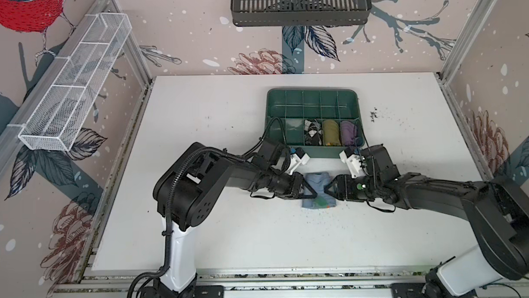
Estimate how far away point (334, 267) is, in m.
0.811
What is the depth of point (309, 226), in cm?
86.9
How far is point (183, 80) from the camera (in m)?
1.233
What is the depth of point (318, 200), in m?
0.866
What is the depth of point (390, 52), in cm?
119.3
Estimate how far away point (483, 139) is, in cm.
104.3
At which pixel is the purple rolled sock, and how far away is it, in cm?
(348, 129), 98.7 cm
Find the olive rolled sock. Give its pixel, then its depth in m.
(331, 133), 0.986 m
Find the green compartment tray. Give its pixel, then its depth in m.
(341, 105), 1.129 m
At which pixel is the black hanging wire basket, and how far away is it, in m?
(271, 2), 1.075 m
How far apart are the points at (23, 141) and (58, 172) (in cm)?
19.1
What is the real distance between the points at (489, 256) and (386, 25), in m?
0.812
